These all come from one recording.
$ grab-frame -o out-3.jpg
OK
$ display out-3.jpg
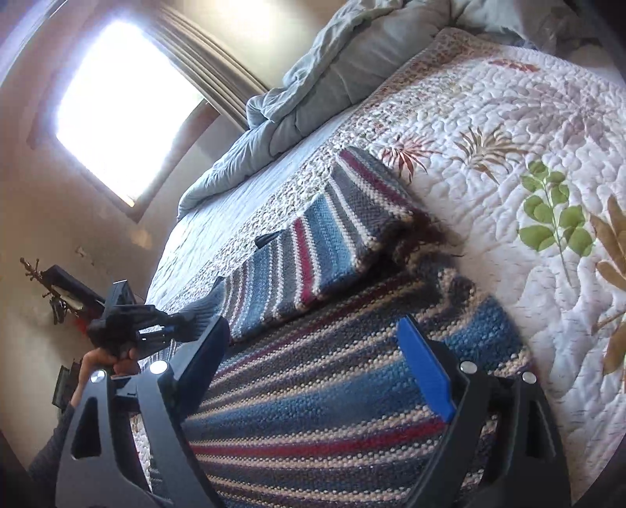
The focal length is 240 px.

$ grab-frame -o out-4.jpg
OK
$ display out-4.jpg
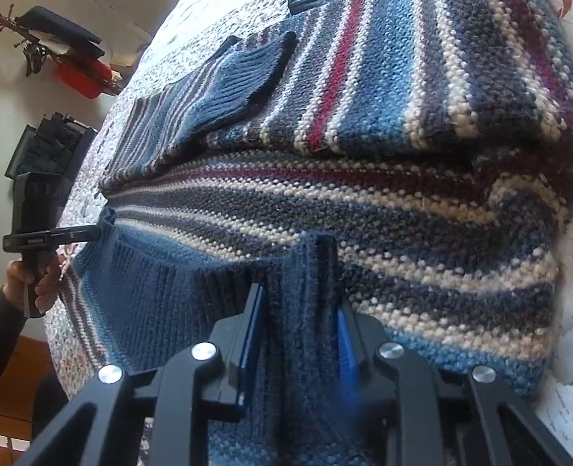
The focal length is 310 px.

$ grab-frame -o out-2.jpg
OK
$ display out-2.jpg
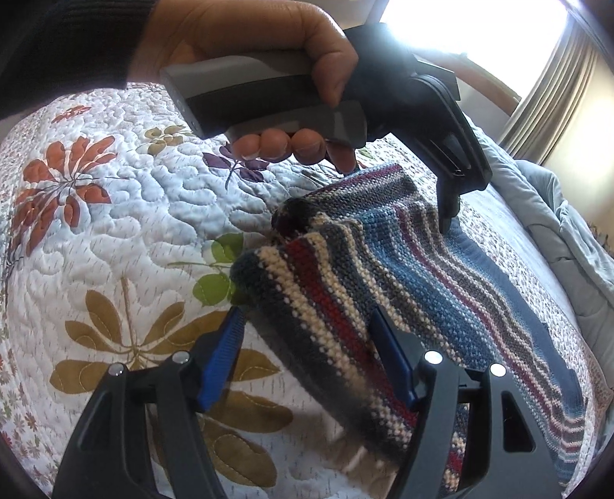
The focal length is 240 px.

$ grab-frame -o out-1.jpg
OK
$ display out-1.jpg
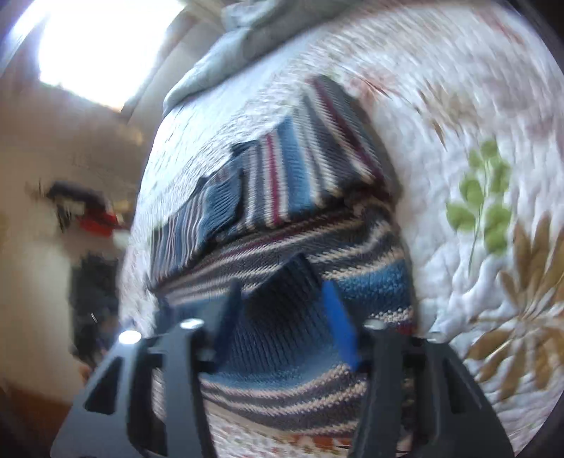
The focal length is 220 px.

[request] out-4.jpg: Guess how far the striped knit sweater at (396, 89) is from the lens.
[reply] 11.8 cm
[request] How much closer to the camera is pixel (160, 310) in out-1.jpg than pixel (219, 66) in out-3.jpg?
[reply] 76.4 cm
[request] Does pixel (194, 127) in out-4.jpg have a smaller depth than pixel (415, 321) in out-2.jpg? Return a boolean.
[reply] false
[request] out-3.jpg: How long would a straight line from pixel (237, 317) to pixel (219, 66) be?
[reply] 174.6 cm
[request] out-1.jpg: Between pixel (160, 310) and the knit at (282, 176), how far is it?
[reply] 40.0 cm
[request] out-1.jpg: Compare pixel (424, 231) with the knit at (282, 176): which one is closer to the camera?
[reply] pixel (424, 231)
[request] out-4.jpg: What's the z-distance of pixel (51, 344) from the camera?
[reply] 49.5 cm
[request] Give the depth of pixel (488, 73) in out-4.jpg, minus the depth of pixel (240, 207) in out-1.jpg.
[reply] -20.7 cm
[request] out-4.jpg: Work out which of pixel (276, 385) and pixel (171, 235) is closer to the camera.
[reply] pixel (276, 385)
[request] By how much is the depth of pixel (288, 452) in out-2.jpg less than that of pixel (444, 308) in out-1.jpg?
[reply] 2.7 cm
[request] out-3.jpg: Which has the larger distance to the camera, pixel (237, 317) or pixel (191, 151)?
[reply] pixel (191, 151)
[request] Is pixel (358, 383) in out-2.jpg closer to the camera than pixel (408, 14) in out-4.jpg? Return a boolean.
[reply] true
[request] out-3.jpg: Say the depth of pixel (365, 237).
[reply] 18.0 cm
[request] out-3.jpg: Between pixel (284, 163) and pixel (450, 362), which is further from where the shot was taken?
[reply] pixel (284, 163)
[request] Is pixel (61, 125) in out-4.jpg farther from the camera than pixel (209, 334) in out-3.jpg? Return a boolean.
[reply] true
